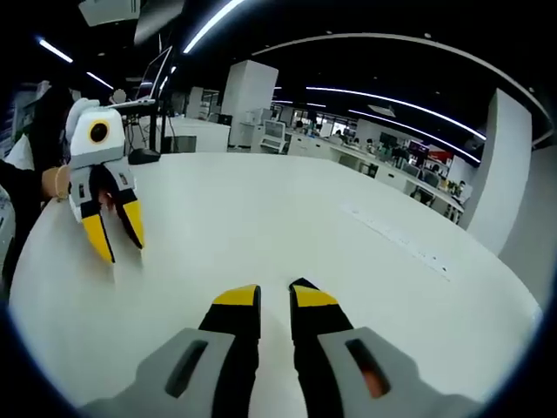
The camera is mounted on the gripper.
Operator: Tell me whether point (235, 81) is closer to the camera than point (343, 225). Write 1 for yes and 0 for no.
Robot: 0
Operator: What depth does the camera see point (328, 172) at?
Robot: Looks like 0.69 m.
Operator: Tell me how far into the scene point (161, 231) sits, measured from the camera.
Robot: Looks like 0.19 m.
